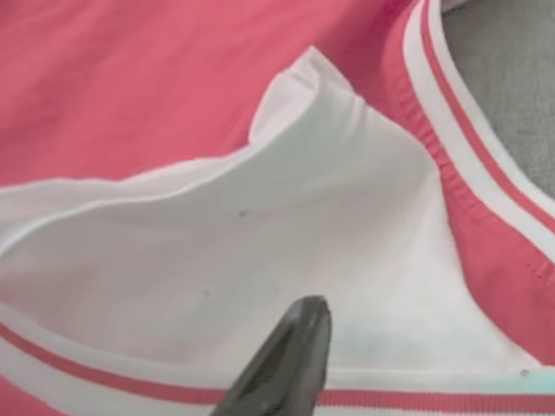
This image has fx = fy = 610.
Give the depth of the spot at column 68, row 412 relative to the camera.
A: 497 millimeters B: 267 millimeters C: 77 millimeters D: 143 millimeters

D: 143 millimeters

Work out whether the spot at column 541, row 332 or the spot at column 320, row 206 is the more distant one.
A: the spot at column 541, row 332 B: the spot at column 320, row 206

B: the spot at column 320, row 206

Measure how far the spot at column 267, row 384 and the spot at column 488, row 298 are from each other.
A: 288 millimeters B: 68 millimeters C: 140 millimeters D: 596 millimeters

B: 68 millimeters

